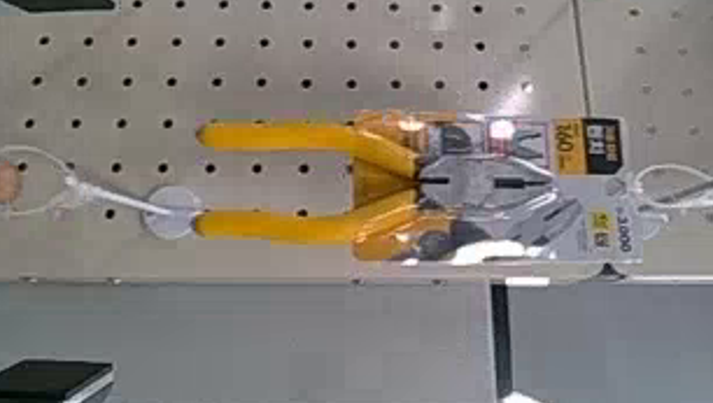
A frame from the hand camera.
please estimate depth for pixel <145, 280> 30.1 cm
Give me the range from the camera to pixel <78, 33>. 32.9 cm
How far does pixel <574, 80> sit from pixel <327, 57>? 16.5 cm
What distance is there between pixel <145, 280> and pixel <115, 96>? 12.0 cm
